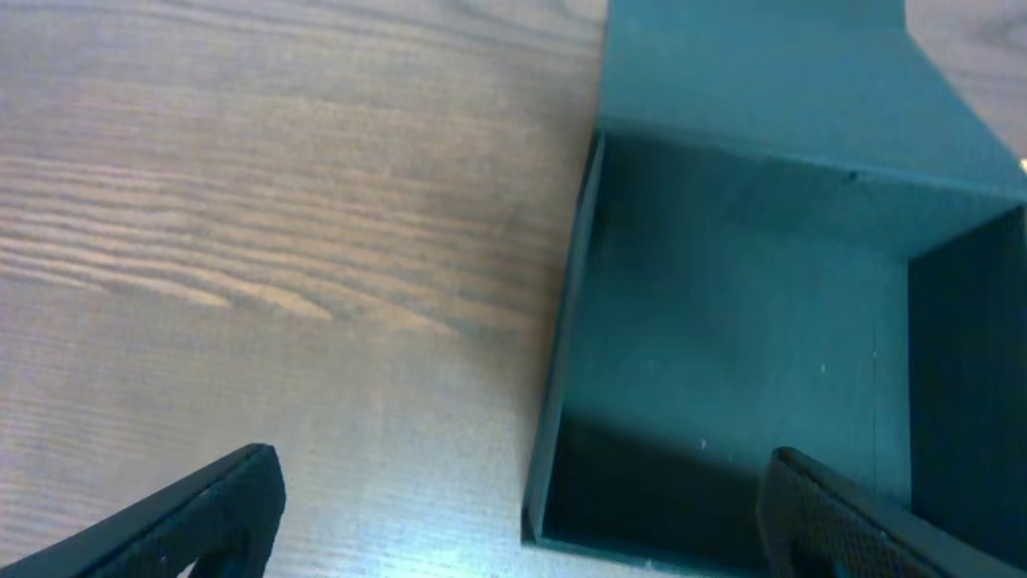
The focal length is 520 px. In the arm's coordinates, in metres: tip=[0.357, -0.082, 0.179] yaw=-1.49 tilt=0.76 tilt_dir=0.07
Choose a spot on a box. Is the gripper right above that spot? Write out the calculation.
Box: at (793, 310)
Going straight down, the gripper lands at: (509, 461)
Gap right in the image ≈ 0.160 m
Gap up in the image ≈ 0.083 m
Image right, in the arm's axes = (cos(yaw), sin(yaw)) = (cos(-1.49), sin(-1.49)) = (0.081, -0.997)
Image up, in the arm's axes = (-sin(yaw), cos(yaw)) = (0.997, 0.081)
Move = gap right × image right + gap up × image up = 0.160 × (0.081, -0.997) + 0.083 × (0.997, 0.081) = (0.096, -0.153) m
Goal = tip + move = (0.357, -0.082) + (0.096, -0.153) = (0.453, -0.235) m
Distance to move = √(0.096² + (-0.153)²) = 0.181 m
Lined up (within 0.02 m)? 0.181 ≥ 0.02, so no
